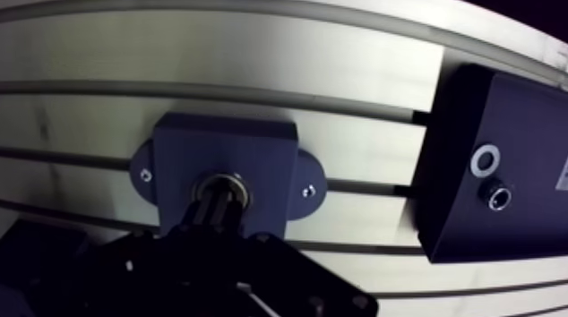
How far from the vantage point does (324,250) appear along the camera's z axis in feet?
0.770

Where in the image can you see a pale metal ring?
(486, 159)

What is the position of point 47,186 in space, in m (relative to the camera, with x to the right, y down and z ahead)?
(-0.173, 0.019, 0.208)

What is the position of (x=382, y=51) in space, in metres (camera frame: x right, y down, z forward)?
(0.053, -0.058, 0.174)

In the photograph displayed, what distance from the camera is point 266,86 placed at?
181mm

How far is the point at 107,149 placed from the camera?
196 mm

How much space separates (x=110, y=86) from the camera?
0.609ft

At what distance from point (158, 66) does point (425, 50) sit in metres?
0.147

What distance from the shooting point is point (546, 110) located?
18.1 cm

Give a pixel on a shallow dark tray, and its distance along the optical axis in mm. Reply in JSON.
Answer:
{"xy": [458, 128], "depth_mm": 178}

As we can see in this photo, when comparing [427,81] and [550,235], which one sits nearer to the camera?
[427,81]

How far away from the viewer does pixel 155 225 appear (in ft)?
0.728

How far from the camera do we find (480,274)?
0.828 feet

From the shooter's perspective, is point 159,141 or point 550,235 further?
point 550,235

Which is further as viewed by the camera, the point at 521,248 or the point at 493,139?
the point at 521,248

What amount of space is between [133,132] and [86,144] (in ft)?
0.122

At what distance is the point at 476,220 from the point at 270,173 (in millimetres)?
155

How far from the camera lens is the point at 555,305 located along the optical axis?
11.43 inches

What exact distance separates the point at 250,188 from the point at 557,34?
0.225 meters
